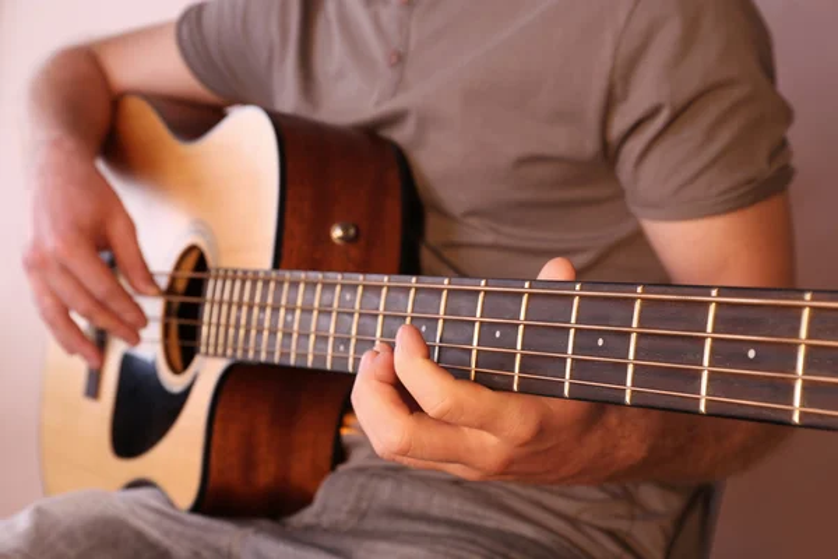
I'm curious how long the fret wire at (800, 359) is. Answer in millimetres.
47 millimeters

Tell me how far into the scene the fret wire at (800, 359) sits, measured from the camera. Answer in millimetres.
434 millimeters

